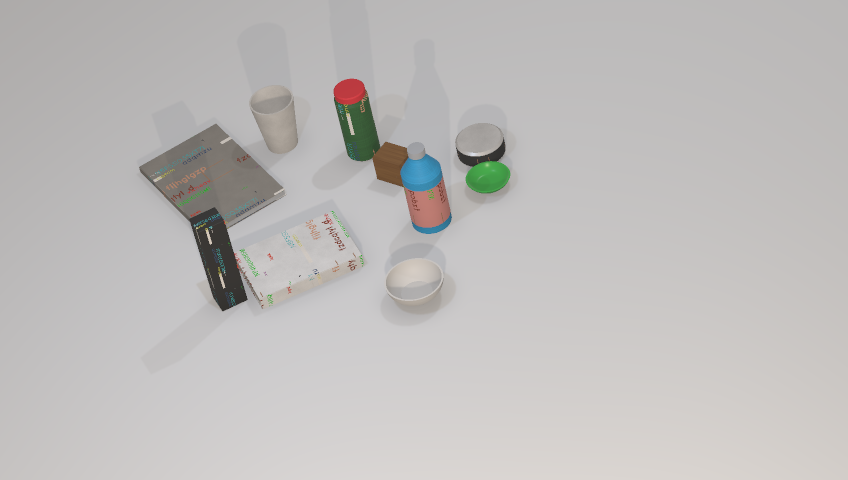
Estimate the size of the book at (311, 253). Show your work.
Actual size ≈ 19.3 cm
Opposite edges: (246, 281), (350, 237)
Size in pixels = √((350 − 246)² + (281 − 237)²) = 113 px
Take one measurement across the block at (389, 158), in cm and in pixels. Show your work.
Actual size ≈ 6.6 cm
Opposite edges: (385, 181), (392, 144)
Size in pixels = √((392 − 385)² + (181 − 144)²) = 38 px
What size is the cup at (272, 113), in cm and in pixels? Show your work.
Actual size ≈ 11.9 cm
Opposite edges: (269, 86), (277, 153)
Size in pixels = √((277 − 269)² + (153 − 86)²) = 67 px
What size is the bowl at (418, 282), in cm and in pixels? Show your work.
Actual size ≈ 9.7 cm
Opposite edges: (384, 282), (442, 282)
Size in pixels = 442 − 384 = 58 px
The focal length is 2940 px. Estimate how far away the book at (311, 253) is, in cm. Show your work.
Depth = focal length × actual size / size in pixels = 2940 × 19.3 / 113 = 502.1 cm
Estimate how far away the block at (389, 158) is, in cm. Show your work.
Depth = focal length × actual size / size in pixels = 2940 × 6.6 / 38 = 510.6 cm
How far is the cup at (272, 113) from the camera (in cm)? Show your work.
Depth = focal length × actual size / size in pixels = 2940 × 11.9 / 67 = 522.2 cm
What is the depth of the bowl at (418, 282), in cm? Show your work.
Depth = focal length × actual size / size in pixels = 2940 × 9.7 / 58 = 491.7 cm
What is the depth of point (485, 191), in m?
5.03
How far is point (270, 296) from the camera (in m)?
4.93
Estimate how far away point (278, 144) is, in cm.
519.5
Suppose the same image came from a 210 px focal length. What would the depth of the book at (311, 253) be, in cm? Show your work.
Depth = focal length × actual size / size in pixels = 210 × 19.3 / 113 = 35.9 cm
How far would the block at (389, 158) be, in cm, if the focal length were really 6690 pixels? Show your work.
Depth = focal length × actual size / size in pixels = 6690 × 6.6 / 38 = 1161.9 cm
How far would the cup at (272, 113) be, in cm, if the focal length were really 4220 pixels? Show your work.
Depth = focal length × actual size / size in pixels = 4220 × 11.9 / 67 = 749.5 cm
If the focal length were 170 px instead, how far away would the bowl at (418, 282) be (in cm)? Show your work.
Depth = focal length × actual size / size in pixels = 170 × 9.7 / 58 = 28.4 cm
